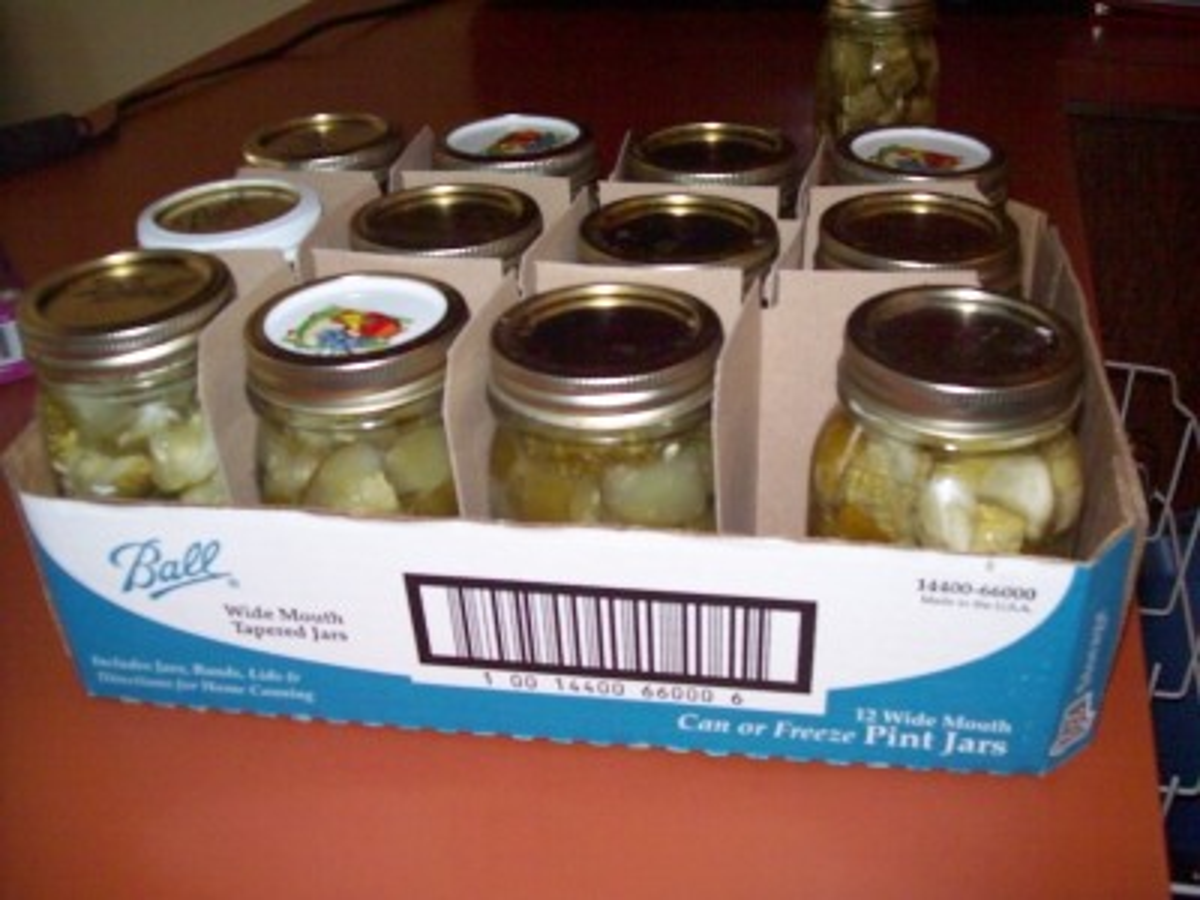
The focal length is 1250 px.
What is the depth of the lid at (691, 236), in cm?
48.9
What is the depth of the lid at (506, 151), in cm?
58.9
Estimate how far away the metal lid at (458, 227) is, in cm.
50.0
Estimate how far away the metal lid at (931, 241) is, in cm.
47.7
